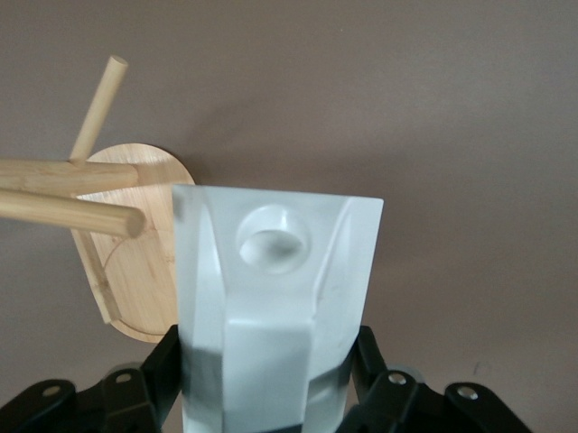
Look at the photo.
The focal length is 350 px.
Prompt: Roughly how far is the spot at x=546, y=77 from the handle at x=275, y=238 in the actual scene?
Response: About 18.8 inches

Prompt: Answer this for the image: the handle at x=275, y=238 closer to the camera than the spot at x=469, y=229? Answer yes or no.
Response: Yes

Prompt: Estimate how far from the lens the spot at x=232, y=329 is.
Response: About 4.1 inches

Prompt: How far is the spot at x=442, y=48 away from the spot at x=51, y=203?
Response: About 16.9 inches

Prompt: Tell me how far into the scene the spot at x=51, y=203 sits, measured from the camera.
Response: About 4.2 inches

